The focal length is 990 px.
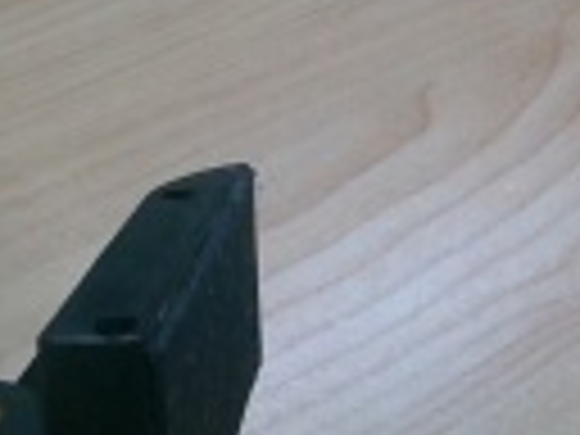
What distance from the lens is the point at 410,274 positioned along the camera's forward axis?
23.1 centimetres

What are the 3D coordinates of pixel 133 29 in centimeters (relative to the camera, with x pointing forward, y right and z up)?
(27.7, -4.2, 5.2)

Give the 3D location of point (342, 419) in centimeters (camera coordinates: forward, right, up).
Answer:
(20.8, 1.2, -4.2)

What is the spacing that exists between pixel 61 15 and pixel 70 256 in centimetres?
8.2

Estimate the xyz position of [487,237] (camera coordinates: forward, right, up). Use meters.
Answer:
(0.239, 0.049, -0.005)

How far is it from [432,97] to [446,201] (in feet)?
0.120

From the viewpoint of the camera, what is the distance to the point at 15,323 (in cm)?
22.0

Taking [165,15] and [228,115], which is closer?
[228,115]

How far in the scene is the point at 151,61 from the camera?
10.64 inches

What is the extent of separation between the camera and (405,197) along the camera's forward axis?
0.246m

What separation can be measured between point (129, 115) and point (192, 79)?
0.82 inches

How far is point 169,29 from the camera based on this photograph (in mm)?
278

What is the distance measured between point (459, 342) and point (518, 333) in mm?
14

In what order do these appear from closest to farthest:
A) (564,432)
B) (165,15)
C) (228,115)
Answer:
(564,432) → (228,115) → (165,15)

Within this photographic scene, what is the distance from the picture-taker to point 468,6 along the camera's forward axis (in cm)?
29.2

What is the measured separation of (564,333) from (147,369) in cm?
16.7

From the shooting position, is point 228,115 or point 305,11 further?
point 305,11

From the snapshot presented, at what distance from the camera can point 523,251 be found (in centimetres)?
23.7

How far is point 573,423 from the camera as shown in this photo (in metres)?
0.209

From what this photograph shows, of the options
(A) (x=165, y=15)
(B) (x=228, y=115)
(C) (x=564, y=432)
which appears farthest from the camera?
(A) (x=165, y=15)

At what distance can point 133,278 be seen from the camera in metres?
0.082
